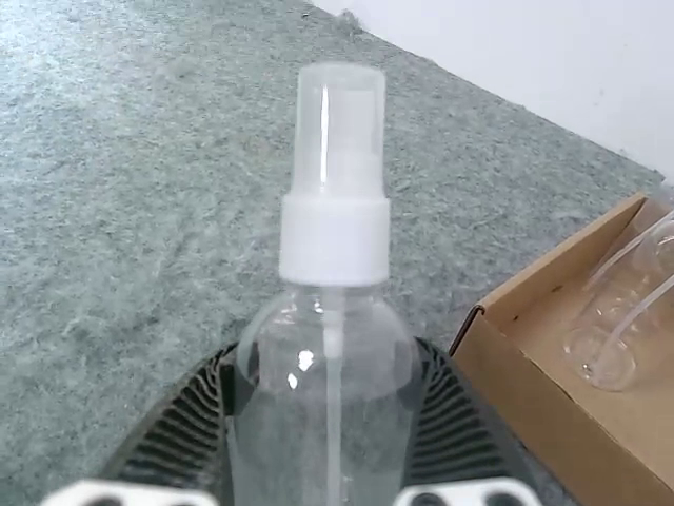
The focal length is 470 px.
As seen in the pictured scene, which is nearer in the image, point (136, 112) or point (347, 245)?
point (347, 245)

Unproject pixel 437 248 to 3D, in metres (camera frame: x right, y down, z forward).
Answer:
(0.058, -0.003, 0.297)

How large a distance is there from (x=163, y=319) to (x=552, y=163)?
0.309m

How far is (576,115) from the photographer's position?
1.337 feet

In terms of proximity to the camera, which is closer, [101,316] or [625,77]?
[101,316]

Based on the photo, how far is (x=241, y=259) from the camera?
0.867 ft

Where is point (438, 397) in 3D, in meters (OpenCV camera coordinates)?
(0.020, 0.032, 0.105)

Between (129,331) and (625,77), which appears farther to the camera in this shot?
(625,77)

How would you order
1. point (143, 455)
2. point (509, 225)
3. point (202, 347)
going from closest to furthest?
point (143, 455)
point (202, 347)
point (509, 225)

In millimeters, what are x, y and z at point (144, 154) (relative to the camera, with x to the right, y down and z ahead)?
(-130, -64, 309)

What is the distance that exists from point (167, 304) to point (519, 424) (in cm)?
17.9

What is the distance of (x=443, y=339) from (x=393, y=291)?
0.124 ft

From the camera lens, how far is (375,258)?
0.119 metres

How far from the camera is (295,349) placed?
0.114 meters

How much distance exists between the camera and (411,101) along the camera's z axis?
0.407m

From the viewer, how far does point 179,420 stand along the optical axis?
96mm

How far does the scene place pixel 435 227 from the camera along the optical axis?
30.9cm

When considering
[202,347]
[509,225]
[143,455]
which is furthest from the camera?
[509,225]

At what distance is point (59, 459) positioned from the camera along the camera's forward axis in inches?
7.61

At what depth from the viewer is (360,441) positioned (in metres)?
0.114

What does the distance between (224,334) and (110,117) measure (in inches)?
7.67

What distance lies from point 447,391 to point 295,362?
0.117ft

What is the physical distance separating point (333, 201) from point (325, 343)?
3.4cm
